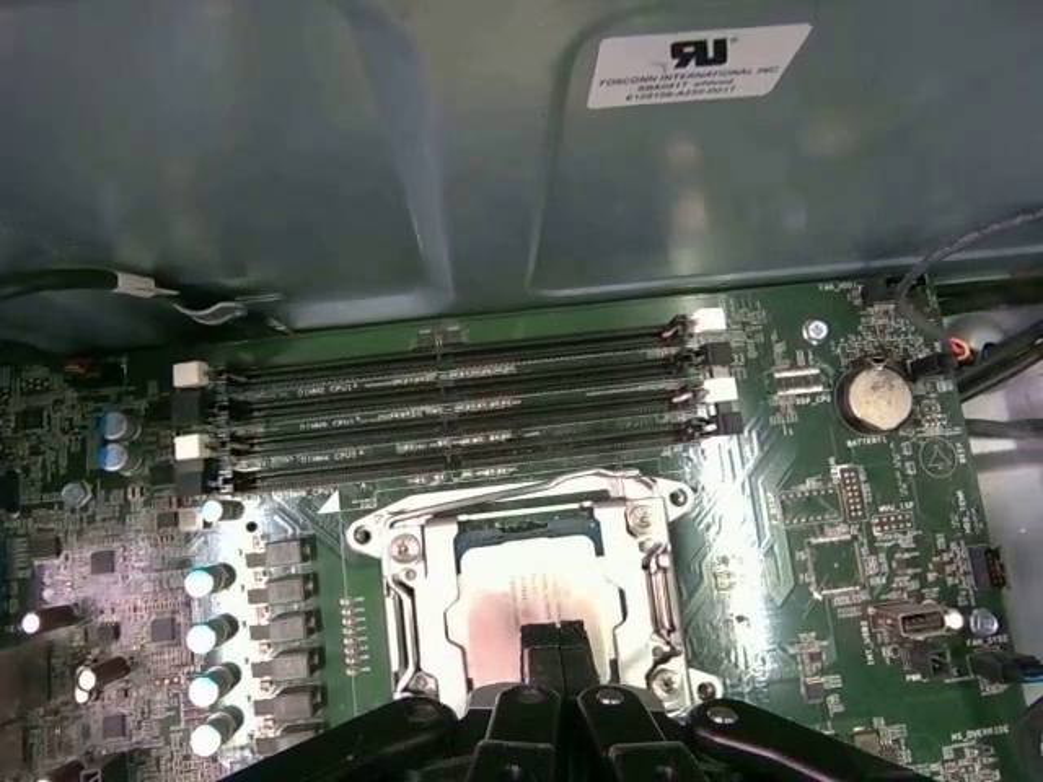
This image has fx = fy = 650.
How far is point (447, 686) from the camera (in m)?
0.177
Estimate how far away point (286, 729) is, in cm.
17.7
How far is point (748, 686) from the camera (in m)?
0.187
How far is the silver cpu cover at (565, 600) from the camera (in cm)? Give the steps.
Real size ~ 8.3 cm
Opposite edges: (388, 625), (675, 585)
Size in pixels = sqrt((675 - 388)**2 + (625 - 585)**2) = 290 px
Depth = focal length * real size / size in pixels = 650 * 8.3 / 290 = 18.6 cm
